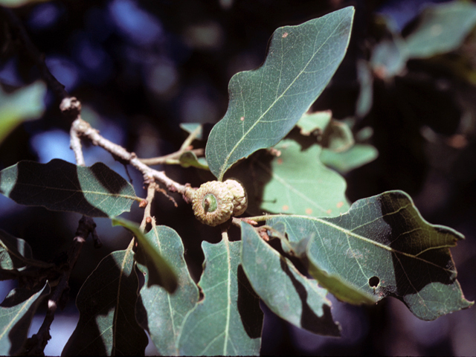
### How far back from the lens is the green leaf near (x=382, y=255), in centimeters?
12.3 cm

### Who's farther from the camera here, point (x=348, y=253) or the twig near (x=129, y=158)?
the twig near (x=129, y=158)

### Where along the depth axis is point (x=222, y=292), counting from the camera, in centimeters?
11.6 cm

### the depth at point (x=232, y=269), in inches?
4.8 in

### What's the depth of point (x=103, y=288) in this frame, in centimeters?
12.8 cm

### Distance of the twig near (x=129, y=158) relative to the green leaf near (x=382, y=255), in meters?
0.091 m

